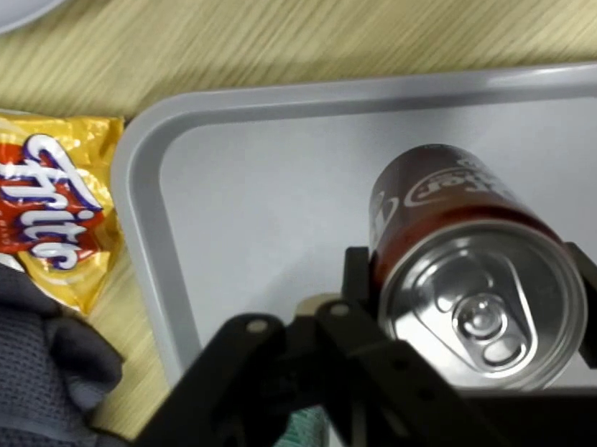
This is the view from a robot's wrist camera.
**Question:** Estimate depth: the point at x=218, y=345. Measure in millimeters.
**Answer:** 114

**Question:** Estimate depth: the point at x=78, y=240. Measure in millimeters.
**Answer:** 305

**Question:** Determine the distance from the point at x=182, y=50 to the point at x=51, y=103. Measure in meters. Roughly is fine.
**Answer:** 0.08

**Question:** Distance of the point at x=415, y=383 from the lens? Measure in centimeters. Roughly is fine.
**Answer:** 9

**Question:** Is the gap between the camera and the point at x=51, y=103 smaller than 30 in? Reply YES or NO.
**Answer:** YES

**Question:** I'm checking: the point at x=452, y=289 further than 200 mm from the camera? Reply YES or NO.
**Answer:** NO

